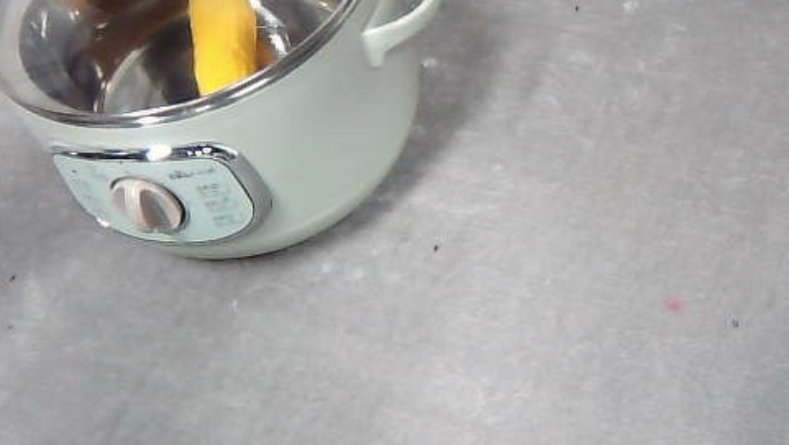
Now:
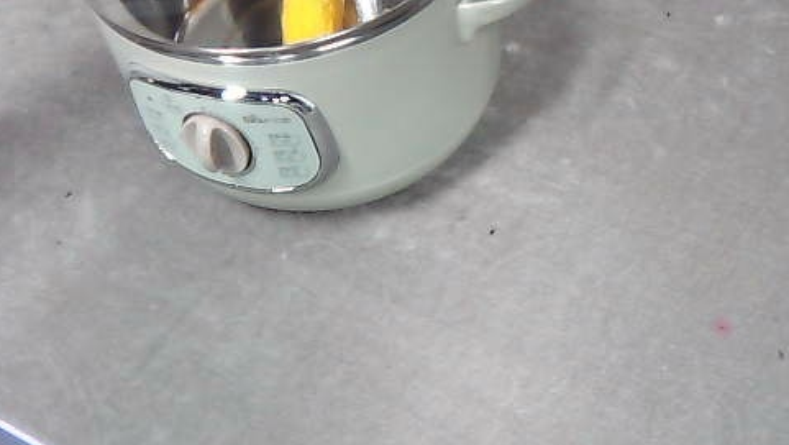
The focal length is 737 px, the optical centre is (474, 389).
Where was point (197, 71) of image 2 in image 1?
[118, 137]
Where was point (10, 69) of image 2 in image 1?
out of view
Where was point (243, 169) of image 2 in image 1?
[178, 225]
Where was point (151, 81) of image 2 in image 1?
[74, 154]
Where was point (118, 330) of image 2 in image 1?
[80, 404]
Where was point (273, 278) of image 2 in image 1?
[226, 328]
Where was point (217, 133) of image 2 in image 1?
[146, 194]
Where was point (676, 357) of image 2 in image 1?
[634, 342]
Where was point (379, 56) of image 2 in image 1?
[295, 93]
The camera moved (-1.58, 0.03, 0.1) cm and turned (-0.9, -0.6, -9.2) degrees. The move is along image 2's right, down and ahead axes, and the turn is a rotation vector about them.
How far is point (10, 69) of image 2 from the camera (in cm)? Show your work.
In image 1: out of view, so can't triangulate
Estimated depth ≈ 57.1 cm
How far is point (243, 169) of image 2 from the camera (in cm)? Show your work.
In image 1: (178, 225)
Lens distortion: small
With the camera's turn undone = (178, 225) rotated by (0.9, 0.6, 9.2) degrees = (217, 169)
Disparity in x = 217 − 243 = -26 px
Pixels from centre = 217 − 474 = -257 px
Depth = (focal length × move right − pixels from centre × move ahead) ÷ disparity = (737 × (-1.58) − (-257) × 0.1) ÷ (-26) = (-1164.46 − (-25.7)) ÷ (-26) = -1138.76 ÷ (-26) = 43.8 cm
